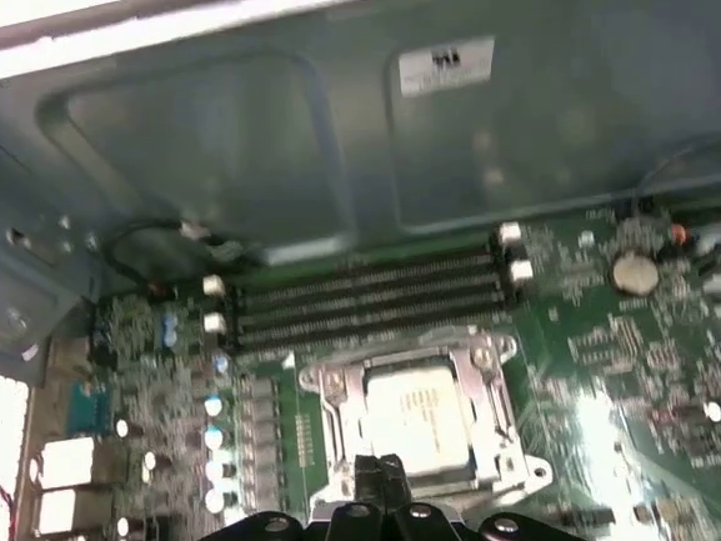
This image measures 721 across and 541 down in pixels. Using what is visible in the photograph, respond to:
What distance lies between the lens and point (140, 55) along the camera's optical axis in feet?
0.467

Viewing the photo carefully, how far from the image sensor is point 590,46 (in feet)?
0.527

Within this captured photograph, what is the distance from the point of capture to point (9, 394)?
198mm

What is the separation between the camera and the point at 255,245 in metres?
0.250

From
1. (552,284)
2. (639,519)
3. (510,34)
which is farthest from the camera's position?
(552,284)

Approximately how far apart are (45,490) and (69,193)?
0.403 feet

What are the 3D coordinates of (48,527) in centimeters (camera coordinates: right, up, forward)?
(-12.6, -10.4, 19.2)

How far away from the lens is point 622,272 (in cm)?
23.3

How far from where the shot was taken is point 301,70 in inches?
6.12

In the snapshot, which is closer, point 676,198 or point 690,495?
point 690,495

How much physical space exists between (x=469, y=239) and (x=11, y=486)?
22.9 cm

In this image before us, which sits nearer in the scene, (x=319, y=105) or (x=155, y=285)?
(x=319, y=105)

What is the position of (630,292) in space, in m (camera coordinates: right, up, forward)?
(0.127, -0.011, 0.233)

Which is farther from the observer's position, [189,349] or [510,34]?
[189,349]

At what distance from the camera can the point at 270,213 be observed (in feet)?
0.737

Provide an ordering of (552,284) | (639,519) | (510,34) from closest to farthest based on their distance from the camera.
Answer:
(510,34), (639,519), (552,284)

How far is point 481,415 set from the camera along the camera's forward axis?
0.696 ft

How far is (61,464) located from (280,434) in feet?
0.301

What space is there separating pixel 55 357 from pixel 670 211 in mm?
316

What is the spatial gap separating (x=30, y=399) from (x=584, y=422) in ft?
0.787

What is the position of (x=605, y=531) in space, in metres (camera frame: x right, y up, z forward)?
(0.097, -0.104, 0.193)

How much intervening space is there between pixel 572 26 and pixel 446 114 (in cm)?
4.7

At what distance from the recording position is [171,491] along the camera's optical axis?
0.219 meters
